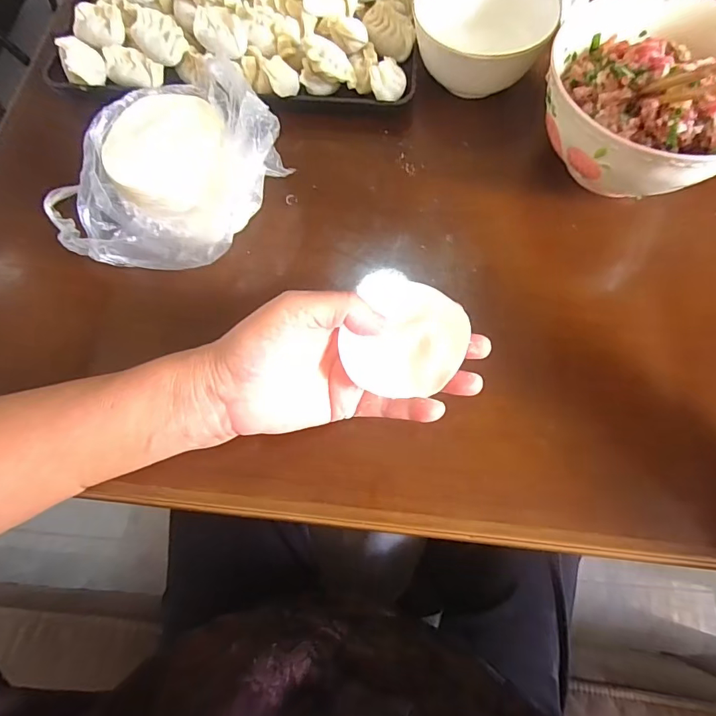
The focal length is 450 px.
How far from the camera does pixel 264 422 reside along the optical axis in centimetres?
26.0

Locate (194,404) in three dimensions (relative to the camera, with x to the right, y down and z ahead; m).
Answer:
(-0.090, 0.025, 0.247)

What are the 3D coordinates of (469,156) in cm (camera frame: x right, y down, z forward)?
(9.4, -17.0, 38.0)

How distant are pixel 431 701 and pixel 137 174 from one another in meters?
0.389

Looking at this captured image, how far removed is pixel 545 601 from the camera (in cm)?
46.8

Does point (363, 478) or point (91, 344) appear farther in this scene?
point (91, 344)

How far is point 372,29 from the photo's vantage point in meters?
0.393

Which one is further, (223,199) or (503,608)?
(503,608)

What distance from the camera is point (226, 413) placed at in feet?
0.823

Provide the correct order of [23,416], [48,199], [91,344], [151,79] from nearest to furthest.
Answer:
[23,416] < [48,199] < [151,79] < [91,344]

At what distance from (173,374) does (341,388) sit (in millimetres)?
95

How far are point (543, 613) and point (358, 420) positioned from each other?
0.342 m

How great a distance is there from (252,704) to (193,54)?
47.3cm

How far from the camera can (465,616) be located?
478 millimetres

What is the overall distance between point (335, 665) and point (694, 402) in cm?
28.9

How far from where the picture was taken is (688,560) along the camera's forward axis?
0.872 feet

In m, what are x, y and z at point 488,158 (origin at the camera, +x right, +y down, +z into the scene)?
(0.110, -0.167, 0.378)

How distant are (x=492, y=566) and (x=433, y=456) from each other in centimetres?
27.4

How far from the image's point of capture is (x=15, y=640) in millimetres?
545

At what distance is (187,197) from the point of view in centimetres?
31.1

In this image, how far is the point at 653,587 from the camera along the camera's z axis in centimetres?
87.2

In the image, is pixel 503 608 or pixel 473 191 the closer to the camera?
pixel 473 191

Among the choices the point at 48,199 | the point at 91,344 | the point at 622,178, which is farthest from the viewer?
the point at 91,344
